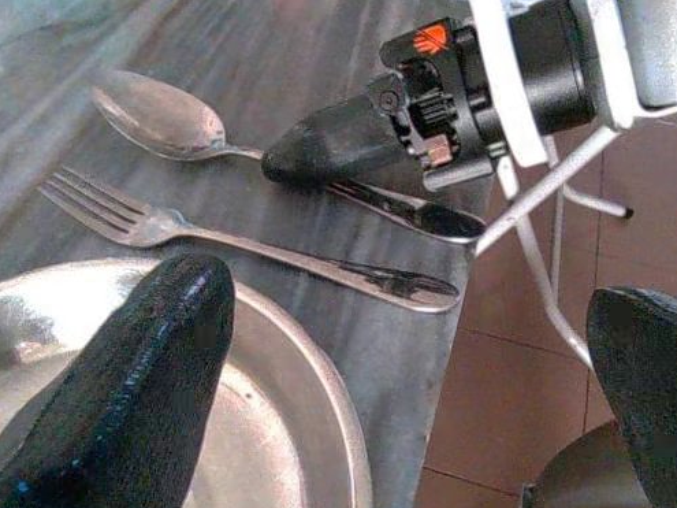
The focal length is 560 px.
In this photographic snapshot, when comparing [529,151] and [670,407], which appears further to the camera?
[529,151]

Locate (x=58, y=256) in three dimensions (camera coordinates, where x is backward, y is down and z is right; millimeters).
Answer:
(-231, 1, -112)

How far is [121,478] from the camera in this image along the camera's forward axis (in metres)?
0.065

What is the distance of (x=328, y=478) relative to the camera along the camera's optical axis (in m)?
0.160

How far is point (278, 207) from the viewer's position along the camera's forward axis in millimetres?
245

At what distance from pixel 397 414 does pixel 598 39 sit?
135 millimetres

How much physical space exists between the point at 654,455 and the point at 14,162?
285 millimetres

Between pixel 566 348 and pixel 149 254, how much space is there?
0.922m

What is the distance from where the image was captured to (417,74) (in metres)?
0.197

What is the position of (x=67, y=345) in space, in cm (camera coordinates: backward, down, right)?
(-18.8, 3.0, -8.9)

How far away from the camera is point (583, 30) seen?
17.4 cm

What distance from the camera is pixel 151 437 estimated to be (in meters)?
0.071

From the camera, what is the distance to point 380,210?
0.790 ft

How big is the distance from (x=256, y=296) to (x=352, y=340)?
0.041 metres

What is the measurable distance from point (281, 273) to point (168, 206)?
0.209ft

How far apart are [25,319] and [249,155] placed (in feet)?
0.398

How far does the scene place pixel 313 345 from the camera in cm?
17.6

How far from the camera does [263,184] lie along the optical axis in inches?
10.05

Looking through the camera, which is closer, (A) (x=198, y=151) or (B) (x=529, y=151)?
(B) (x=529, y=151)

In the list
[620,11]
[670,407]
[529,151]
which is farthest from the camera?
[529,151]

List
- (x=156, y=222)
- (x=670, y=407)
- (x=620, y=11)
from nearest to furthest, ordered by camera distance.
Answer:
(x=670, y=407) < (x=620, y=11) < (x=156, y=222)

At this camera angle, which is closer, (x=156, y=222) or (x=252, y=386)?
(x=252, y=386)

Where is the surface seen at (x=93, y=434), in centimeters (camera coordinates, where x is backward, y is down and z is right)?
(-6.2, 2.0, -2.7)
